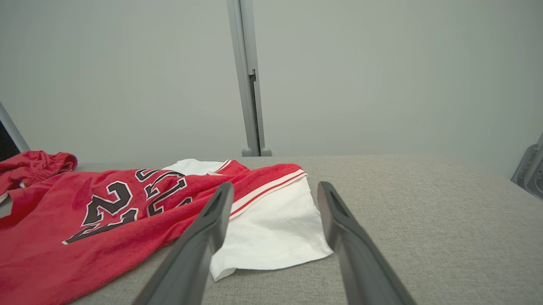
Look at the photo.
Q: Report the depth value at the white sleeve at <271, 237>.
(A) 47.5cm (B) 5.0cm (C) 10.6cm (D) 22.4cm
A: D
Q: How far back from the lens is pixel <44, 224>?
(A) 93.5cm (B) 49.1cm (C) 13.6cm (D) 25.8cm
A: D
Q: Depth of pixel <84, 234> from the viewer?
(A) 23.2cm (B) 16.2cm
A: A
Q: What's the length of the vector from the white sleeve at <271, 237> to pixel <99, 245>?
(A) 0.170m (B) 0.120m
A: A
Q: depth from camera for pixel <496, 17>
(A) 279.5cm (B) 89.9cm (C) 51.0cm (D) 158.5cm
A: C
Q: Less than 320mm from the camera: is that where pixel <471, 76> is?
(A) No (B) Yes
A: A
